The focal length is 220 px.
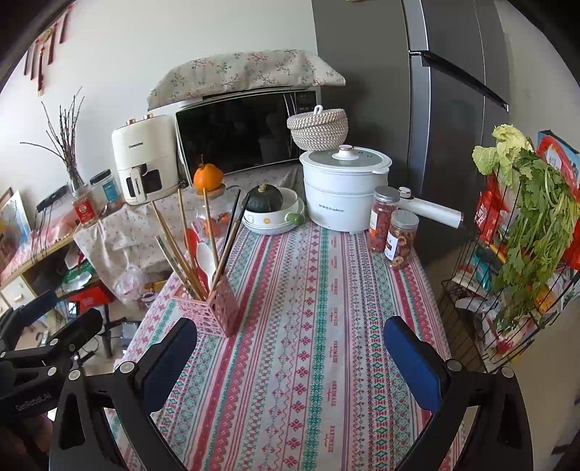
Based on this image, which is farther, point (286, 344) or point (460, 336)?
point (460, 336)

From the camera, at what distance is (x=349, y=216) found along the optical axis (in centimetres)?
51.4

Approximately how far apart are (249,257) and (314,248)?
0.15 m

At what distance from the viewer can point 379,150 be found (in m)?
0.67

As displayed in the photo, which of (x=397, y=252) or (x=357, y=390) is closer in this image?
(x=357, y=390)

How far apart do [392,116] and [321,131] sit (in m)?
0.27

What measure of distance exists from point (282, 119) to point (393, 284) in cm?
57.6

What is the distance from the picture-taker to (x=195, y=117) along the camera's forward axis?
1.674 ft

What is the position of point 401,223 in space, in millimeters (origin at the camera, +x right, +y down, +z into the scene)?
(207, -60, 383)

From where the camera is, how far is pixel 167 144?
1.957ft

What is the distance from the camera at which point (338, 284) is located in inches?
17.24

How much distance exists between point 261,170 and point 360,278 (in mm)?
509

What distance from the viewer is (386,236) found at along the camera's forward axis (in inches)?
18.35

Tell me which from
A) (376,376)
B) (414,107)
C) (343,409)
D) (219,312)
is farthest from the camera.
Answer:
(414,107)

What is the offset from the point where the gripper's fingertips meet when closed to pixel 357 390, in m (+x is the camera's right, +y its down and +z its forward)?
(0.094, 0.158, 0.139)

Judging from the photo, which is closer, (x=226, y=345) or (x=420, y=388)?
(x=420, y=388)

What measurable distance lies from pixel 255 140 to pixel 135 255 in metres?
0.59

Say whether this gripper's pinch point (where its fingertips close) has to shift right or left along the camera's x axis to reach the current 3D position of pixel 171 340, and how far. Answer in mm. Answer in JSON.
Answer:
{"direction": "left", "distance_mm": 55}

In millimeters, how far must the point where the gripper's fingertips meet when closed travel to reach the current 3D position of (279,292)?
309

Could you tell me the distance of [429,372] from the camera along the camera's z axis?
2.53 inches

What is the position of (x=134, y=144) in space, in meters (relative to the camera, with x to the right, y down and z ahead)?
(-0.497, -0.352, 0.513)

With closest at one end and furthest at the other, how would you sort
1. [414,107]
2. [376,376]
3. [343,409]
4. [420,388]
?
[420,388]
[343,409]
[376,376]
[414,107]

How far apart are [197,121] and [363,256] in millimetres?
585

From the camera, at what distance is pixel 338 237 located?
0.55 m

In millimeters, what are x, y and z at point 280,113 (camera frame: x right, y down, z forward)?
(-34, -441, 597)

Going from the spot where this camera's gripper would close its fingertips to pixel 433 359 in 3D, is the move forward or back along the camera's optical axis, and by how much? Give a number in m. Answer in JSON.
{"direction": "back", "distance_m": 0.060}

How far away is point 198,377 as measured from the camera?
299 mm
